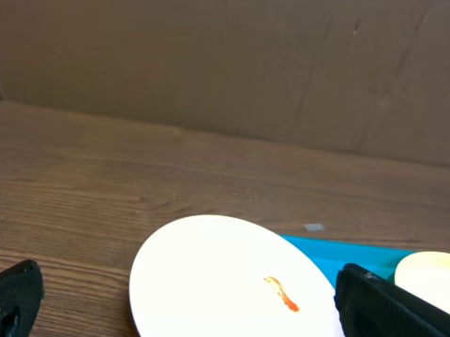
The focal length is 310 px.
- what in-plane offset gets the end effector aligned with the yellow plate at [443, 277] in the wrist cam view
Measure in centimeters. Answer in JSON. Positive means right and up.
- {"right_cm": 28.4, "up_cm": -18.4}
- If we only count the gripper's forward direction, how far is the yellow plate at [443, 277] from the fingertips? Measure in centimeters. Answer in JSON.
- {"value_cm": 17.9}
